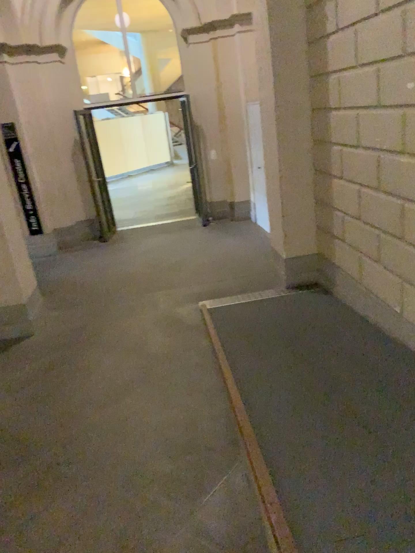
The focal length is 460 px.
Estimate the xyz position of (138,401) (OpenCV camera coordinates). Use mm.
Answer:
(-487, 939, 3318)

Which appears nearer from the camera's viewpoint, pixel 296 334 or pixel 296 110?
pixel 296 334

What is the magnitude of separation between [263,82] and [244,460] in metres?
3.44

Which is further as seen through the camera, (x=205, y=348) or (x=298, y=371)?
(x=205, y=348)

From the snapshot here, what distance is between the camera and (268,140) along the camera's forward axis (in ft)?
15.1

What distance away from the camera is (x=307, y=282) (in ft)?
16.1

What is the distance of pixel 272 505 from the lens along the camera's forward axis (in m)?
1.97

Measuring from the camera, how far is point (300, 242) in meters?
4.84

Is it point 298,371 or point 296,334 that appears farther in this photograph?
point 296,334

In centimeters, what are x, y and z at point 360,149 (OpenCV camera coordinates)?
(110, -87, 332)

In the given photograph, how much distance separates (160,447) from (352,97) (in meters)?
2.72

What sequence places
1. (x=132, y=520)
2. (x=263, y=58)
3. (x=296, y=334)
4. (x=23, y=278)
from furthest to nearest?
(x=23, y=278)
(x=263, y=58)
(x=296, y=334)
(x=132, y=520)

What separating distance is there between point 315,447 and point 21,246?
3606mm

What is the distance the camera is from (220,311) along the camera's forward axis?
4430 mm

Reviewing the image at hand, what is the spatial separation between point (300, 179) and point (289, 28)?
1342 mm

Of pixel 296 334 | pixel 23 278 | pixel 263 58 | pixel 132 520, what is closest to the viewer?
pixel 132 520

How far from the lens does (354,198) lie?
3566mm

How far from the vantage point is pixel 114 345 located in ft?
13.8

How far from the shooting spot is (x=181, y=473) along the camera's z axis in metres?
2.61

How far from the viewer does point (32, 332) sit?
4656mm

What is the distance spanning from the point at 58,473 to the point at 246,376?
1.30 m

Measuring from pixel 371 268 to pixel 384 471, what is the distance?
170cm

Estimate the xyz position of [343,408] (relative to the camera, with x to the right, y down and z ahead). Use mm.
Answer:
(770, 774, 2607)
